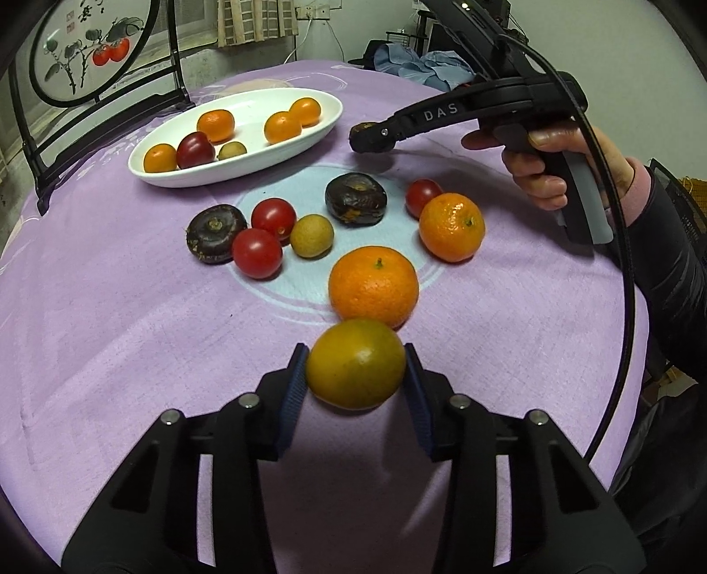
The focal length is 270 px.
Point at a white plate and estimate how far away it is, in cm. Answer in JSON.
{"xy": [251, 108], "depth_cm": 31.5}
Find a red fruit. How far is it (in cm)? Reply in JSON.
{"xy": [256, 252], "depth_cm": 13.8}
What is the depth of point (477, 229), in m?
0.147
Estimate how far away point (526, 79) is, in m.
0.096
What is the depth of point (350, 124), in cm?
29.7
